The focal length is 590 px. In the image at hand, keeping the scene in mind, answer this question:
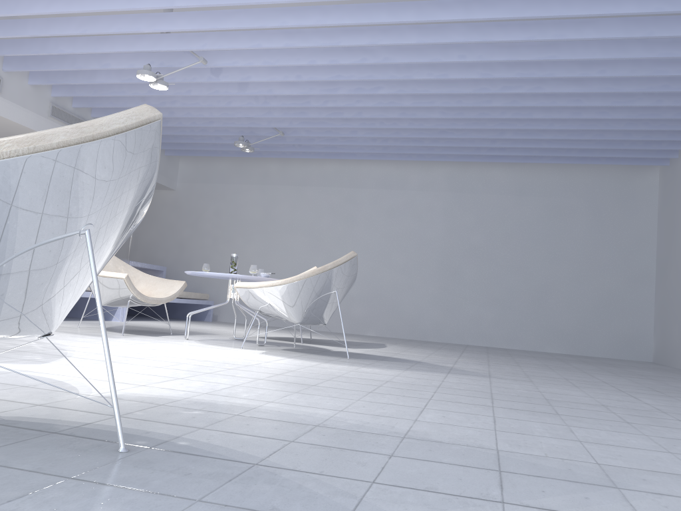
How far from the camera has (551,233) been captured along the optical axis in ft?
26.2

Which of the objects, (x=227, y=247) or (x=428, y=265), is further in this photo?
(x=227, y=247)

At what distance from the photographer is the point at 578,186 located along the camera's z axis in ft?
26.2

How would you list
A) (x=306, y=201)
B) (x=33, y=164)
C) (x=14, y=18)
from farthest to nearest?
(x=306, y=201), (x=14, y=18), (x=33, y=164)

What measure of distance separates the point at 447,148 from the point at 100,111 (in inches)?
173

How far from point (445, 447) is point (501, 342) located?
676 cm

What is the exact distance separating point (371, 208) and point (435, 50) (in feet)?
12.6

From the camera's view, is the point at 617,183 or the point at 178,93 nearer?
the point at 178,93

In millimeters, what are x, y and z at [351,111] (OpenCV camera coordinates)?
(122, -1595, 6534)

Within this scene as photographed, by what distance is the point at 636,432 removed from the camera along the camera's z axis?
205 centimetres

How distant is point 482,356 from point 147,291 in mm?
3146

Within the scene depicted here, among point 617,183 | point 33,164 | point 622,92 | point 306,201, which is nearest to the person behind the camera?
point 33,164

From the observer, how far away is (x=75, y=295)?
148cm

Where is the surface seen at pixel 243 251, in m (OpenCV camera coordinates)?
(-1.48, -0.07, 9.03)

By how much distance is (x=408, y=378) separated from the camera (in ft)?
10.4

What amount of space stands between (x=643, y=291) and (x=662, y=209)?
107 centimetres

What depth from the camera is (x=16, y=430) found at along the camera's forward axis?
1357mm

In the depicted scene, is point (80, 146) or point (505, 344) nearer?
point (80, 146)

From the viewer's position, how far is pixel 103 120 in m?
1.22

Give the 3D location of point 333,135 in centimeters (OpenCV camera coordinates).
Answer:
(-9, -148, 729)

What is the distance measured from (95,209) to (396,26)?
3905 millimetres

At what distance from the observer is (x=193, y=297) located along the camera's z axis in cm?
806

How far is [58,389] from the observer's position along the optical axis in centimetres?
193
